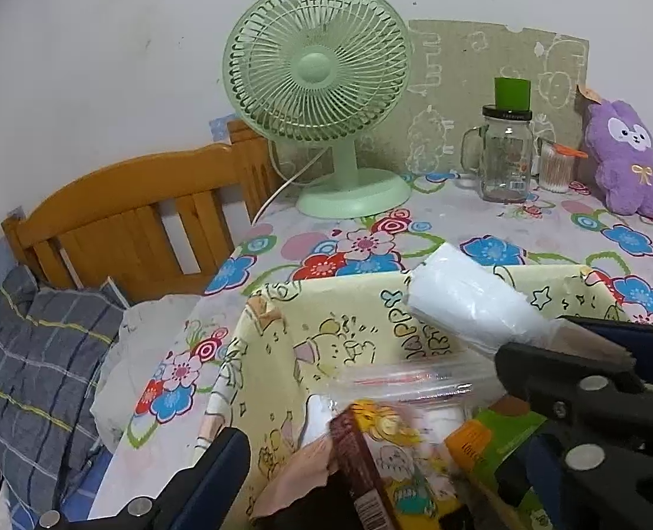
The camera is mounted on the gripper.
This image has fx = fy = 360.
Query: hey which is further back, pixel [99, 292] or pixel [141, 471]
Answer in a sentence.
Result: Pixel [99, 292] is more distant.
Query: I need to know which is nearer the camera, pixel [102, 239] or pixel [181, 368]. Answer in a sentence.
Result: Pixel [181, 368] sits closer.
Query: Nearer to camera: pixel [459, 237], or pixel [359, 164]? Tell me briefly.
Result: Pixel [459, 237], I think.
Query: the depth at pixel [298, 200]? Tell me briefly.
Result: 555 millimetres or so.
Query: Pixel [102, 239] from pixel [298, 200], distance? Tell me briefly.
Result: Close to 568 millimetres.
